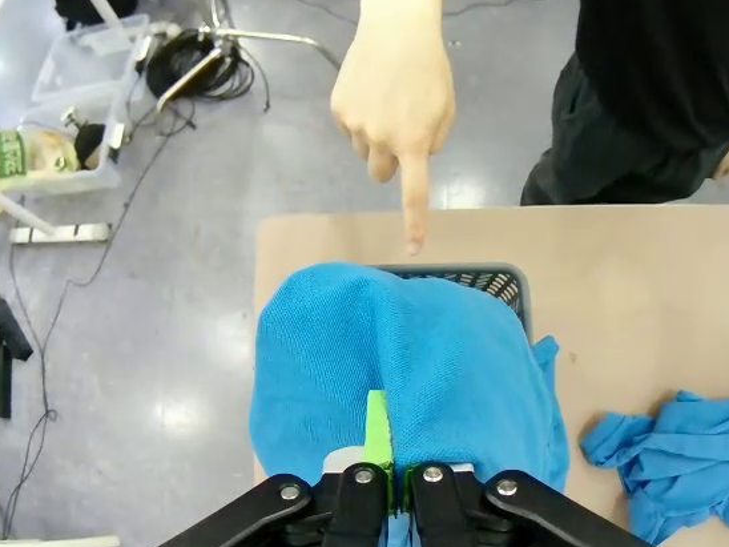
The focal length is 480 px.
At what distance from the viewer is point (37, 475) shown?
53.93 inches

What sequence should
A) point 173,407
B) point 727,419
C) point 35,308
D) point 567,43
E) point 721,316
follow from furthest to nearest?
point 567,43 → point 35,308 → point 173,407 → point 721,316 → point 727,419

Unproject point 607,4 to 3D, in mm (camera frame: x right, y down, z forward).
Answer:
(306, -341, 491)

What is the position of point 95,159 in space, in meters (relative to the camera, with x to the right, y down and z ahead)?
(-1.009, -0.420, 1.575)

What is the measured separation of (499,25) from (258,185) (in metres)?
1.124

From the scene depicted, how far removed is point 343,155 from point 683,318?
1.225 m

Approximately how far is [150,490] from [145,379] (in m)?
0.362

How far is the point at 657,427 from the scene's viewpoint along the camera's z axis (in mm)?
467

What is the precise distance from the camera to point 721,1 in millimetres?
367

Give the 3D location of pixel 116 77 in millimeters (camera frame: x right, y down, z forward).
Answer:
(-1050, -812, 1729)

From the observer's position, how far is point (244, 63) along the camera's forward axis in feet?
5.578

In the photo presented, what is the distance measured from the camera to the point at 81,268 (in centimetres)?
154.8

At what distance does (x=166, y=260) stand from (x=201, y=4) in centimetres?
87.0

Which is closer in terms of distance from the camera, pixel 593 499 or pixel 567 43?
pixel 593 499

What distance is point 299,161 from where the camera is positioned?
5.137ft

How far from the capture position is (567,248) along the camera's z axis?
0.555 meters

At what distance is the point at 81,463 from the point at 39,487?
25.6 centimetres

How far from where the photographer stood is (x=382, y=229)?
0.574 m

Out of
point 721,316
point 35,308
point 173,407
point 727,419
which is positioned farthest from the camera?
point 35,308

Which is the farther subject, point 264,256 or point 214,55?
point 214,55

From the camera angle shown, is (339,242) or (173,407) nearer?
(339,242)

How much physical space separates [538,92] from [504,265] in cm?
142.8

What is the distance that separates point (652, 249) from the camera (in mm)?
546
